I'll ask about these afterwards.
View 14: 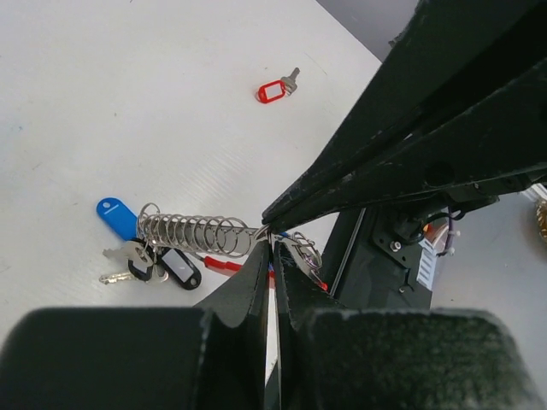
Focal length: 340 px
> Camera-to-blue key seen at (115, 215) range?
Approximately 28.2 cm.
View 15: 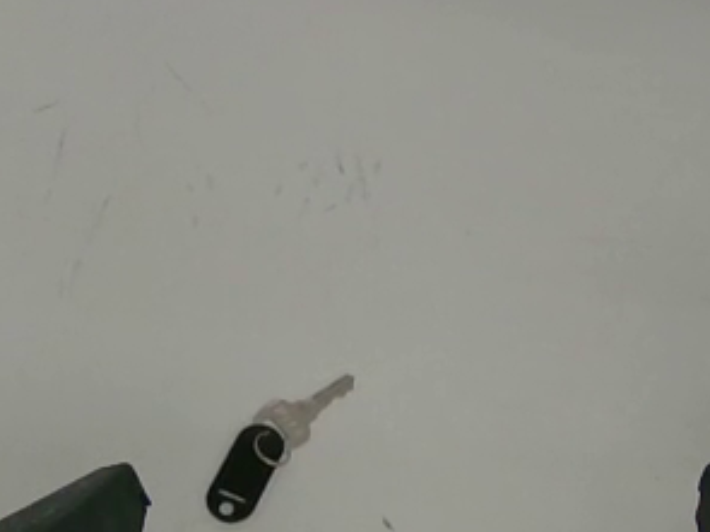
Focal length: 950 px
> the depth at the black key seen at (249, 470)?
Approximately 41.3 cm.
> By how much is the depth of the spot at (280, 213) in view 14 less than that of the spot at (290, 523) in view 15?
25.7 cm.
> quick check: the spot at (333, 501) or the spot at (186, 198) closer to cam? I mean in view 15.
The spot at (333, 501).
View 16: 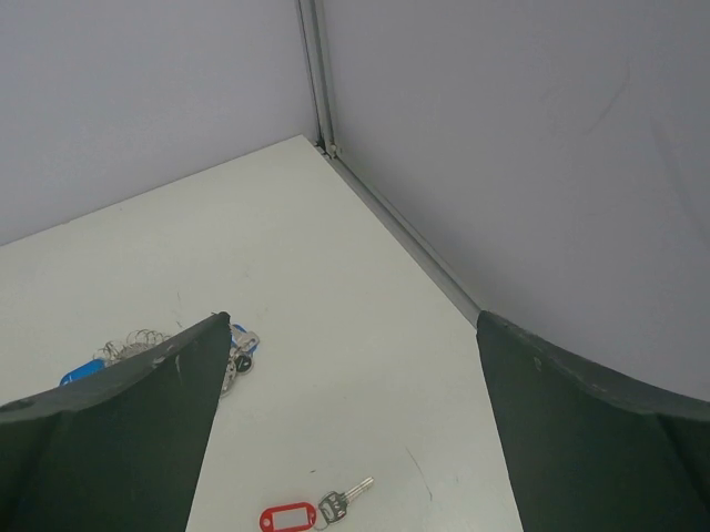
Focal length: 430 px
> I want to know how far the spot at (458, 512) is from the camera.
Approximately 35.9 cm.
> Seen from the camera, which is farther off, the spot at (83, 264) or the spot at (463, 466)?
The spot at (83, 264).
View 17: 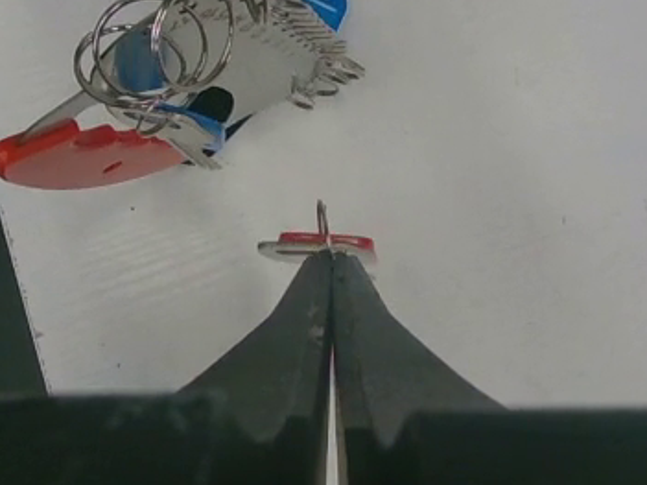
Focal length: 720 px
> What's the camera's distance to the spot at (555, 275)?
Approximately 31.5 cm.
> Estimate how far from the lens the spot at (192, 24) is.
Approximately 14.8 cm.
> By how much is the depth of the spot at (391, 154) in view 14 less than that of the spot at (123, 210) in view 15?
38.7 cm.
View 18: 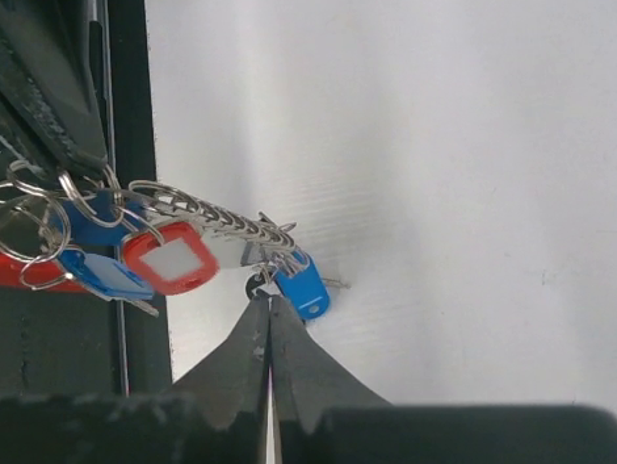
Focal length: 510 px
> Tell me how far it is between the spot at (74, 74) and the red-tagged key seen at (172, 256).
Approximately 5.2 cm.
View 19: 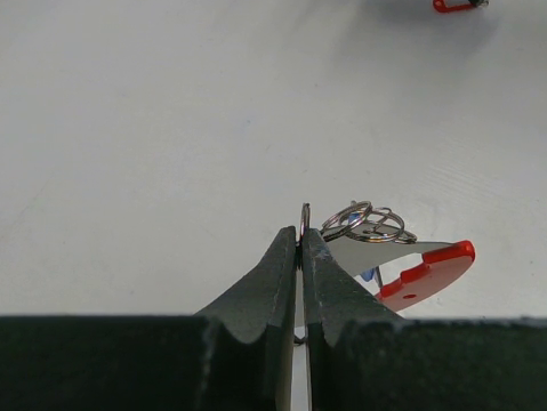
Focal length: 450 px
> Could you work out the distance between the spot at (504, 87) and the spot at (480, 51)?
Approximately 4.9 cm.
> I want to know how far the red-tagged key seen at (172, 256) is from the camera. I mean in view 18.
Approximately 13.8 cm.
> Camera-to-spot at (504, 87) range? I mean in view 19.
Approximately 40.8 cm.
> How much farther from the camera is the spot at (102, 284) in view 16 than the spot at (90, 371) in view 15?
12.6 cm.
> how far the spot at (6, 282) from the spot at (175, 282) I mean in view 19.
Approximately 14.7 cm.
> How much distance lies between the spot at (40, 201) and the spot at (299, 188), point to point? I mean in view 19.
Approximately 23.9 cm.
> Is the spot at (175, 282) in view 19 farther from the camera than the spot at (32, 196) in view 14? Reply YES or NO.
YES.
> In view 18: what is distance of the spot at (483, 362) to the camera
Approximately 29.1 cm.
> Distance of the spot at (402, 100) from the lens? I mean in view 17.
Approximately 30.9 cm.
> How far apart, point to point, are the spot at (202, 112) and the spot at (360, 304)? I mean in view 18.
Approximately 17.1 cm.
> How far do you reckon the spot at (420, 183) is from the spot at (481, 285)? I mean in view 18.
Approximately 7.2 cm.
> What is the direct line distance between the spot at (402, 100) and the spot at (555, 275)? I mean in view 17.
Approximately 10.2 cm.
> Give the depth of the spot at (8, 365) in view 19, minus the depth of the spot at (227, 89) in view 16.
-60.9 cm.
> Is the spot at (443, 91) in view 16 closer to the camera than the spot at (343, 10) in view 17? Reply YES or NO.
NO.
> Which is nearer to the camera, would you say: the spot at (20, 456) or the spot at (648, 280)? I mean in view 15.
The spot at (20, 456).
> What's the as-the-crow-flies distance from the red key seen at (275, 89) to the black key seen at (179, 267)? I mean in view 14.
Approximately 26.4 cm.
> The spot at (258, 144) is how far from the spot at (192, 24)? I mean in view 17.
Approximately 14.7 cm.
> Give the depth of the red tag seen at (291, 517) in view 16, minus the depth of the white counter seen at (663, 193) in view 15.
-17.6 cm.
